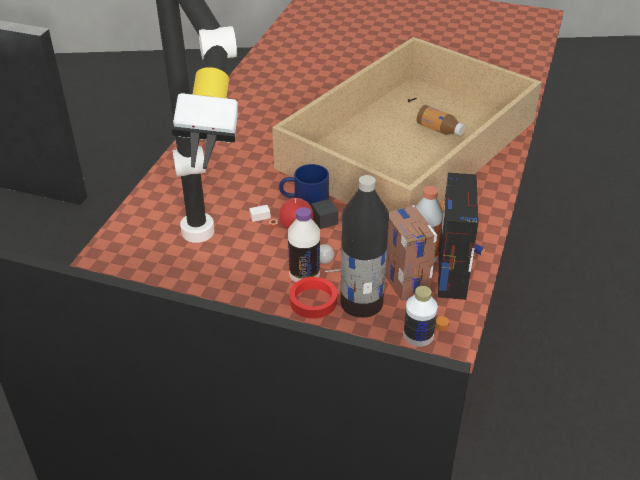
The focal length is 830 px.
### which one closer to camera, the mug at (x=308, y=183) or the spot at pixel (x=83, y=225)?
The mug at (x=308, y=183)

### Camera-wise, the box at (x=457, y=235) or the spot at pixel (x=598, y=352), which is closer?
The box at (x=457, y=235)

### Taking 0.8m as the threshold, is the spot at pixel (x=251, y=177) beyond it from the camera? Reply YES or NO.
YES

